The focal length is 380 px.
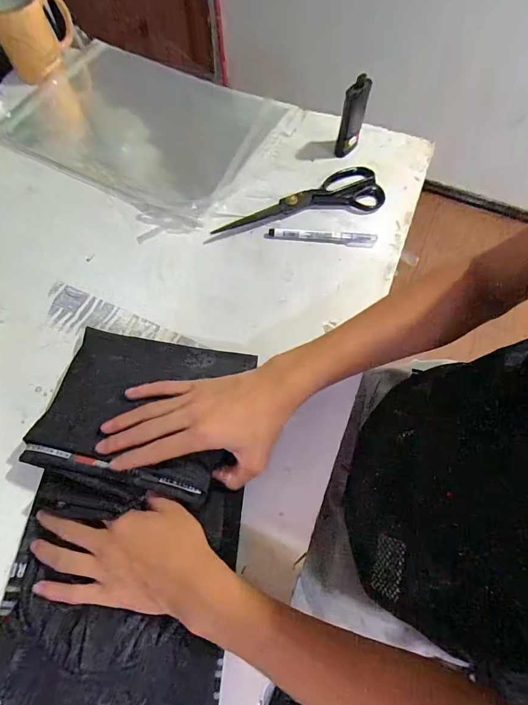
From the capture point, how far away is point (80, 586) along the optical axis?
0.30 metres

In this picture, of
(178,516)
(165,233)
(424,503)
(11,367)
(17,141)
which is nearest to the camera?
(178,516)

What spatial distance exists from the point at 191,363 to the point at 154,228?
0.23 metres

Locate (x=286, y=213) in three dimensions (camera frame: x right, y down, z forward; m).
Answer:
(0.029, -0.181, 0.518)

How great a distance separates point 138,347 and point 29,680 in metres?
0.29

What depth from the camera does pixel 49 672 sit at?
0.885 ft

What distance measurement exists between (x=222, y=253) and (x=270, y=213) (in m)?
0.08

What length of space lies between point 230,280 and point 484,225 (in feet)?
5.59

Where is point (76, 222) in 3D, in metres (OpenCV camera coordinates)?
(-0.249, -0.170, 0.509)

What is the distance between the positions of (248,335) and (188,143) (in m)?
0.40

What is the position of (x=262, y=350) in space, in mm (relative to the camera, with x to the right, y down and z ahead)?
(-2, -1, 437)

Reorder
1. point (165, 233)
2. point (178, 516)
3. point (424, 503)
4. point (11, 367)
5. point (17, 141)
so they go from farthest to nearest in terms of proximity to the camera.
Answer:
point (17, 141) → point (165, 233) → point (11, 367) → point (424, 503) → point (178, 516)

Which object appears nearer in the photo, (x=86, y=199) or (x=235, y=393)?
(x=235, y=393)

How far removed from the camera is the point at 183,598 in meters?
0.28

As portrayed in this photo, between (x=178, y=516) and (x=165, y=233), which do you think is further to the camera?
(x=165, y=233)

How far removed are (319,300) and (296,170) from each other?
0.22 metres

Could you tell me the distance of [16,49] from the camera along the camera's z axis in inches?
24.00

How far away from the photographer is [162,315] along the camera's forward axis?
1.504 feet

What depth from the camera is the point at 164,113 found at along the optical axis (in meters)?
0.65

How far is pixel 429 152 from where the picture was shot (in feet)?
1.94

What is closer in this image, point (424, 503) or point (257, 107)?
point (424, 503)

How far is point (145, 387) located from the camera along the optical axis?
36.2cm

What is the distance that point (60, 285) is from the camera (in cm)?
47.1
